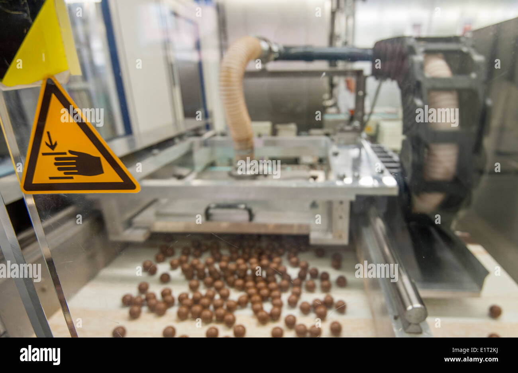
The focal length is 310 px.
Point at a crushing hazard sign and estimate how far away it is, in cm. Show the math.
Pixel: (69, 152)
Edge pixels: (36, 109), (103, 192)
Apparent size = sqrt((103 - 36)^2 + (192 - 109)^2) = 107 px
Actual size ≈ 8.8 cm
Depth = focal length * actual size / apparent size = 310 * 8.8 / 107 = 25.5 cm
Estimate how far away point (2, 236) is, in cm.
27.9
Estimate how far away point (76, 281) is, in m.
0.303
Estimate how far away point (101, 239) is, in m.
0.307
